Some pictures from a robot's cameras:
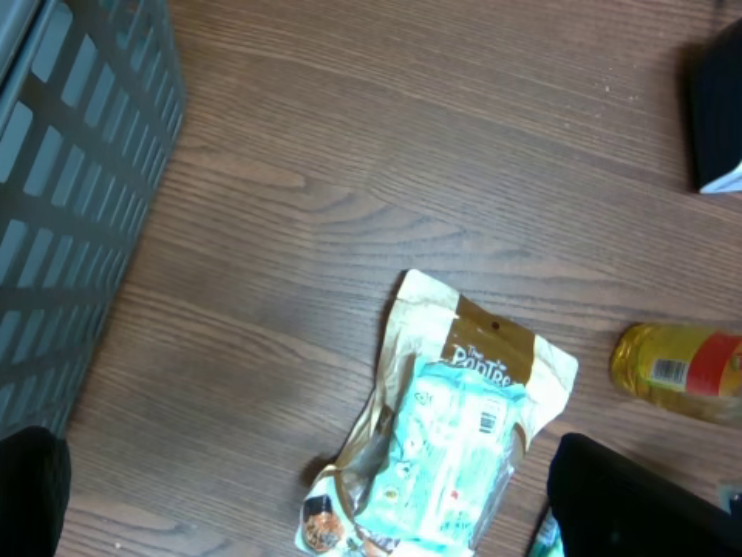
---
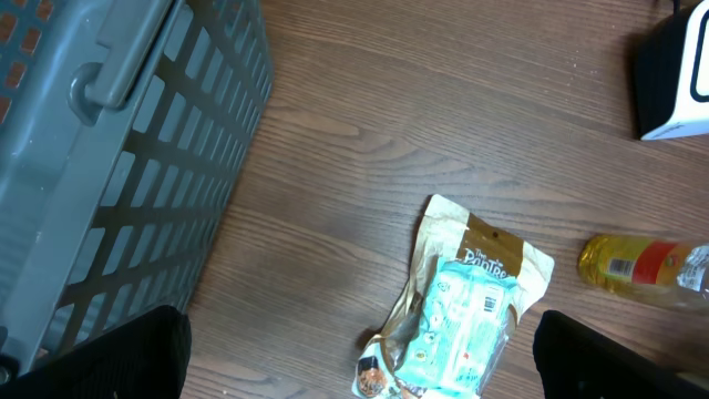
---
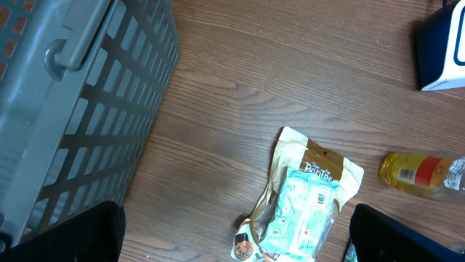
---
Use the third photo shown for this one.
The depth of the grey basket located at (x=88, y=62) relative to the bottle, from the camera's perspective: closer.
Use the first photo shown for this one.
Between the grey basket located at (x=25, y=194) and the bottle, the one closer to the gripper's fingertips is the grey basket.
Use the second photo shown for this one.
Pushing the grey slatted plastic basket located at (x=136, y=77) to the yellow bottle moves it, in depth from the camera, farther
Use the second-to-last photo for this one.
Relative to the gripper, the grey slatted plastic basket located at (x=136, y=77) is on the left.
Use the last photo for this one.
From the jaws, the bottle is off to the right as seen in the photo.
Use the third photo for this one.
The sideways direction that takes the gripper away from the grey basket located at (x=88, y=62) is right.
